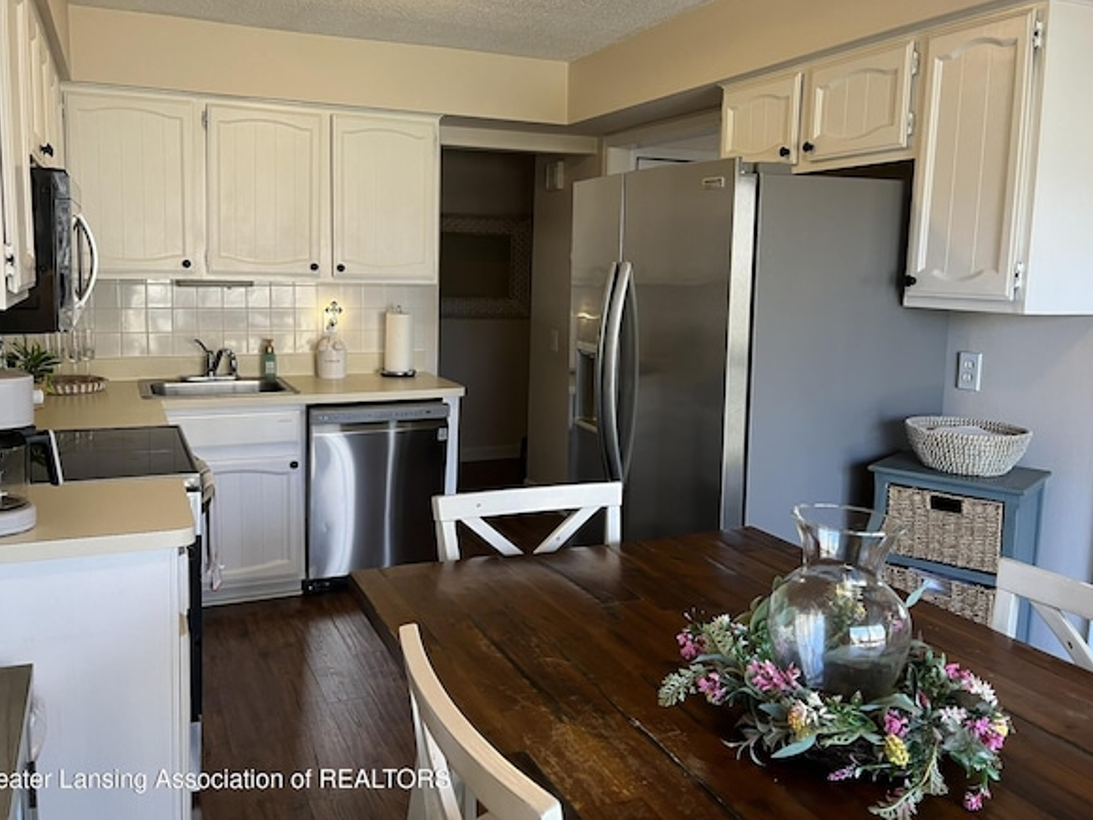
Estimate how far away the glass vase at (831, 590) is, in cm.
118.1
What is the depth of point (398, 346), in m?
4.344
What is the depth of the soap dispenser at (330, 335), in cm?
419.5
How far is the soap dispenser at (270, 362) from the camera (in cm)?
416.4
